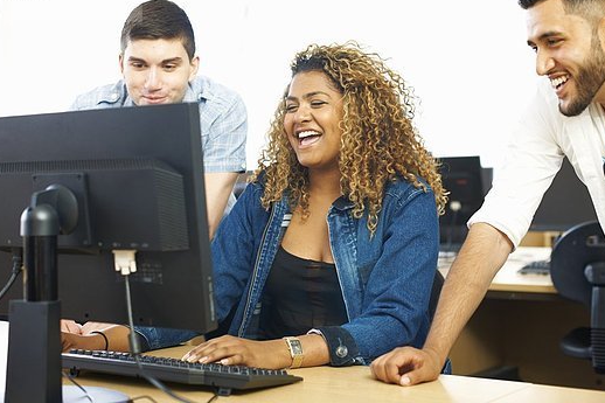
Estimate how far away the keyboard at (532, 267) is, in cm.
383.4
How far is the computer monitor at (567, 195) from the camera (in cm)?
401.2
